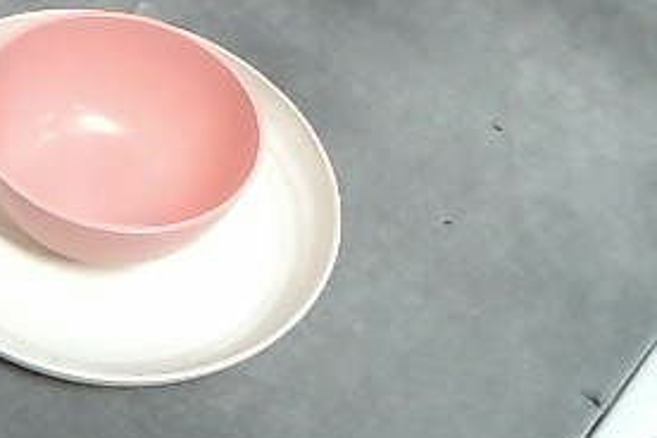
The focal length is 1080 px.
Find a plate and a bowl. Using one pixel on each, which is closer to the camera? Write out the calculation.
Plate: at (174, 332), depth ~ 44.4 cm
Bowl: at (113, 129), depth ~ 49.9 cm
Depths: 44.4 < 49.9
Closer to the camera: plate
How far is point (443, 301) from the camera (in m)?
0.497
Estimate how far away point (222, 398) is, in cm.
43.8
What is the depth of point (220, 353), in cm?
43.8
